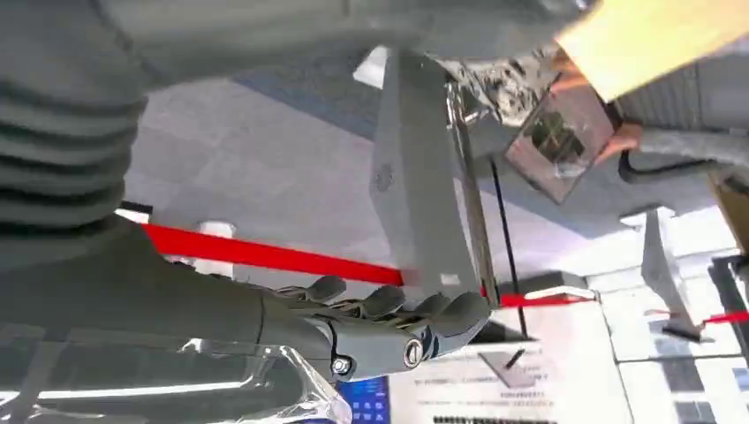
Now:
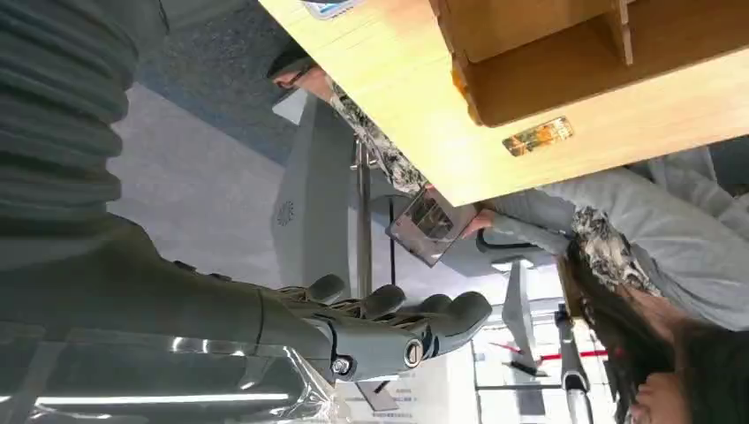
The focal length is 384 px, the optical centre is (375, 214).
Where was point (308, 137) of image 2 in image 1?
[395, 95]
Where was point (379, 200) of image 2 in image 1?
[482, 162]
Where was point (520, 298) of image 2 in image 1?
[663, 254]
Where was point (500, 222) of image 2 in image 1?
[650, 138]
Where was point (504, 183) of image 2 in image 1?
[690, 42]
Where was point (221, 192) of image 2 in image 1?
[316, 179]
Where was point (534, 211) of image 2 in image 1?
[708, 109]
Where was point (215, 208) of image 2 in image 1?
[314, 197]
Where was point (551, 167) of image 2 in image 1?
out of view
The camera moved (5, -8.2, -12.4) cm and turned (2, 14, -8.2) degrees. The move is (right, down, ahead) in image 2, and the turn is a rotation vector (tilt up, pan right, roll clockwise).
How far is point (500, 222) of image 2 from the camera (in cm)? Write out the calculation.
In image 1: (650, 138)
Lens distortion: small
Corrected for the turn = (650, 138) rotated by (-2, -14, 8.2) degrees = (532, 189)
Shift in y = 189 - 222 = -33 px
Pixels from centre = 189 - 214 = -25 px
Depth = (focal length · move down - pixels from centre · move ahead) / shift = (384 · (-8.2) - (-25) · (-12.4)) / (-33) = (-3148.8 - 310) / (-33) = -3458.8 / (-33) = 104.8 cm
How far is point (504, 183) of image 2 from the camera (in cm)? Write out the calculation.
In image 1: (690, 42)
Lens distortion: small
Corrected for the turn = (690, 42) rotated by (-2, -14, 8.2) degrees = (571, 115)
Shift in y = 115 - 183 = -68 px
Pixels from centre = 115 - 214 = -99 px
Depth = (focal length · move down - pixels from centre · move ahead) / shift = (384 · (-8.2) - (-99) · (-12.4)) / (-68) = (-3148.8 - 1227.6) / (-68) = -4376.4 / (-68) = 64.4 cm
